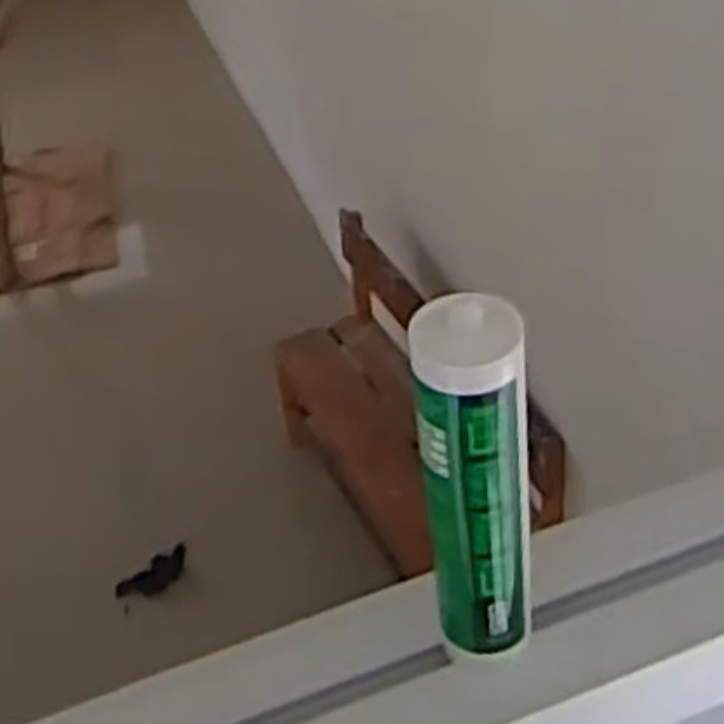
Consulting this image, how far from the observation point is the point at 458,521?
55.2 cm

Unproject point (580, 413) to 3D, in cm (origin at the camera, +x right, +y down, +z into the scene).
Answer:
(43.1, 10.0, 230.8)

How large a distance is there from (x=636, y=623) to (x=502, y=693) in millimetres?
81

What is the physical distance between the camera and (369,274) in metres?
2.830

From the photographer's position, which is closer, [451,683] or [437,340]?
[437,340]

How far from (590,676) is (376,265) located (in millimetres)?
2241

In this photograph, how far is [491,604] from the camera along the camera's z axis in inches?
23.12

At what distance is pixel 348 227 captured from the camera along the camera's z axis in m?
2.929

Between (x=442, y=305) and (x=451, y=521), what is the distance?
111mm

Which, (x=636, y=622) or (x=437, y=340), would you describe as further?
(x=636, y=622)

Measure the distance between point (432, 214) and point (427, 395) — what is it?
8.204 ft

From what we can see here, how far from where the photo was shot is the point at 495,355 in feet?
1.608

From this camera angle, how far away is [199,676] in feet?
2.012

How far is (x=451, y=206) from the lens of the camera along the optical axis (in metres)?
2.874

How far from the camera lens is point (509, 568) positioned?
582 mm

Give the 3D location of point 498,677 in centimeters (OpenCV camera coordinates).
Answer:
(7.2, 16.4, 62.2)

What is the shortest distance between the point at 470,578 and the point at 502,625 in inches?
1.42

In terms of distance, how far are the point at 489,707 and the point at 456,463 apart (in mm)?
165

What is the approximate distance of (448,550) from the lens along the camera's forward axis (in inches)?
22.45

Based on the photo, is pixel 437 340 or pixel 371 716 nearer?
pixel 437 340

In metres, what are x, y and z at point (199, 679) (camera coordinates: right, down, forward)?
(-0.082, 0.160, 0.613)
